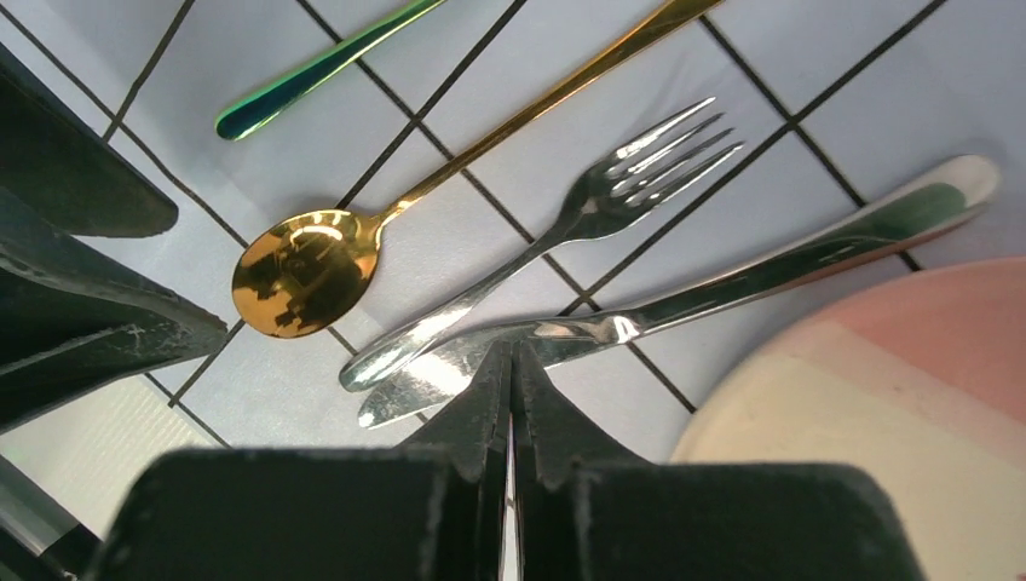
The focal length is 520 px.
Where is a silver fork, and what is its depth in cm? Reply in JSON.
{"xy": [635, 178], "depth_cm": 16.5}
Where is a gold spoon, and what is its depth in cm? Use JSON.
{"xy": [304, 269], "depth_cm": 17.8}
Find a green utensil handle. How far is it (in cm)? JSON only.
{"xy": [258, 108], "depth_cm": 17.8}
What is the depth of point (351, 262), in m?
0.183
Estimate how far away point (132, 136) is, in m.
0.192
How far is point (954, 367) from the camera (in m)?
0.159
